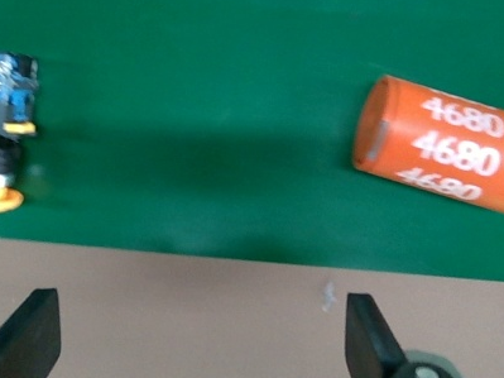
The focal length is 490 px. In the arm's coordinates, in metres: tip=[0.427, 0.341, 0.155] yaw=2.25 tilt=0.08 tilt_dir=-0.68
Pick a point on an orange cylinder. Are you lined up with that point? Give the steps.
Orange cylinder: pixel (454, 147)
Going straight down, the gripper lands at: (229, 219)
Error right in the picture: about 0.101 m
Error up in the picture: about 0.043 m
Picture right, in the arm's axes = (cos(yaw), sin(yaw)) = (cos(2.25), sin(2.25)) = (-0.628, 0.778)
Picture up, in the arm's axes = (-sin(yaw), cos(yaw)) = (-0.778, -0.628)
Move = error right * picture right + error up * picture up = 0.101 * (-0.628, 0.778) + 0.043 * (-0.778, -0.628) = (-0.097, 0.052) m
New position = tip + move = (0.427, 0.341) + (-0.097, 0.052) = (0.330, 0.393) m
Length of the move = sqrt((-0.097)^2 + 0.052^2) = 0.110 m
Lined up (within 0.02 m)? 0.110 >= 0.02, so no
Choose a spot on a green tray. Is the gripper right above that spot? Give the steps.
Green tray: pixel (206, 87)
Going straight down, the gripper lands at: (229, 219)
Error right in the picture: about -0.011 m
Error up in the picture: about 0.068 m
Picture right, in the arm's axes = (cos(yaw), sin(yaw)) = (cos(2.25), sin(2.25)) = (-0.628, 0.778)
Picture up, in the arm's axes = (-sin(yaw), cos(yaw)) = (-0.778, -0.628)
Move = error right * picture right + error up * picture up = -0.011 * (-0.628, 0.778) + 0.068 * (-0.778, -0.628) = (-0.046, -0.051) m
New position = tip + move = (0.427, 0.341) + (-0.046, -0.051) = (0.381, 0.290) m
Length of the move = sqrt((-0.046)^2 + (-0.051)^2) = 0.069 m
Lined up (within 0.02 m)? 0.069 >= 0.02, so no
